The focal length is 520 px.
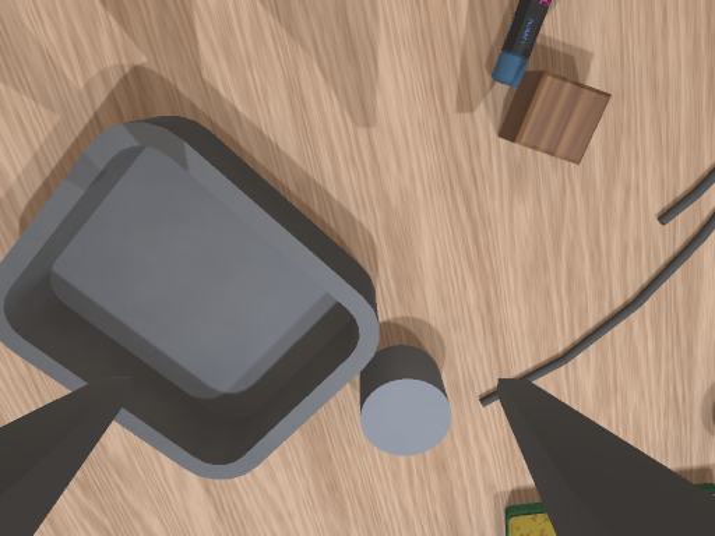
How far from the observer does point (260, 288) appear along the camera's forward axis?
0.214m

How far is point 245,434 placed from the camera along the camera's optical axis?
0.222 metres

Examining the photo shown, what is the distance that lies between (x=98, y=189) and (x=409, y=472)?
0.186m

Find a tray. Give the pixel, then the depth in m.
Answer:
(187, 296), 0.215 m

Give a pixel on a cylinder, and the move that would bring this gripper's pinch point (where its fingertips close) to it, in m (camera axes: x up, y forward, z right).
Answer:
(404, 401), offset (-0.026, 0.085, 0.029)

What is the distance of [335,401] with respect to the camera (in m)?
0.236

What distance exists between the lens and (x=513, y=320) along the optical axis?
223mm

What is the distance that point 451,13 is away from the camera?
0.182 meters

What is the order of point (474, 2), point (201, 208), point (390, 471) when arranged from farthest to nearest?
1. point (390, 471)
2. point (201, 208)
3. point (474, 2)

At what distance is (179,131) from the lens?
16.9cm

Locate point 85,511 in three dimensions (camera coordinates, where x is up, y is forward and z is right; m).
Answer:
(-0.121, 0.257, -0.135)

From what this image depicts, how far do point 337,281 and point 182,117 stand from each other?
0.084m

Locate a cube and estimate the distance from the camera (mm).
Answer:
(553,115), 171 mm

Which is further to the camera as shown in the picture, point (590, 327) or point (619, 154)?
point (590, 327)

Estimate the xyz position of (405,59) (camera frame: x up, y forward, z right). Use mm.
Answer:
(76, 187, 17)

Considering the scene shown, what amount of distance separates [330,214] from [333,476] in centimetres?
13.1

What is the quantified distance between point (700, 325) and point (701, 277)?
0.023 m

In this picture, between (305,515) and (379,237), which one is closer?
(379,237)

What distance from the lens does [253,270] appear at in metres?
0.211

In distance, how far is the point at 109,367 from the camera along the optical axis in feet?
0.682
